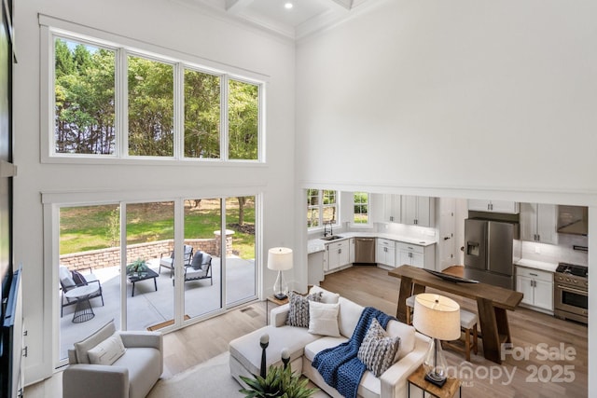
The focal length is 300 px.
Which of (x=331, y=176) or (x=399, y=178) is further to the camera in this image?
(x=331, y=176)

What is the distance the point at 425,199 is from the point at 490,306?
4.07 m

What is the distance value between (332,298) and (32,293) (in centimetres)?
411

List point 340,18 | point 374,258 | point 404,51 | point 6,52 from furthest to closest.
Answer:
point 374,258, point 340,18, point 404,51, point 6,52

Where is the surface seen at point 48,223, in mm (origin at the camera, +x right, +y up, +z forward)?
(-3351, -325, 4078)

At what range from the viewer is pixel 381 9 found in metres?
5.29

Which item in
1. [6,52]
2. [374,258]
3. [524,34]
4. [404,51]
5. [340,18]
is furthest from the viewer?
[374,258]

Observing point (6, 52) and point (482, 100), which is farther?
point (482, 100)

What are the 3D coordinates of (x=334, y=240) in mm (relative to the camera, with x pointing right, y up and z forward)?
(1017, -1189, 8633)

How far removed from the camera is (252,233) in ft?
21.4

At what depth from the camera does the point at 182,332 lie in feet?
17.5

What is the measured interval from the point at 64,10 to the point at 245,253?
4.81 meters

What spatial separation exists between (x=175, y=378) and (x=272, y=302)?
89.5 inches

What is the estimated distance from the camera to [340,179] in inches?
241

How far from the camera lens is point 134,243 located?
499 centimetres

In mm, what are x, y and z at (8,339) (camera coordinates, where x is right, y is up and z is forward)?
(-1393, -677, 1466)

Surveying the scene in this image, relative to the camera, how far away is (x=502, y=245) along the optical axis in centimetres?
669

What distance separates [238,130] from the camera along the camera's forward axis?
626 cm

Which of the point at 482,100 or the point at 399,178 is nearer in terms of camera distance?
the point at 482,100

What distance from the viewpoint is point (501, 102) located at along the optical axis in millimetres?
4043

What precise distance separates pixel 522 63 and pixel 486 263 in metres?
4.68

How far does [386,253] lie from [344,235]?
4.33 feet

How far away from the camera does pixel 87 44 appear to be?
14.7 ft
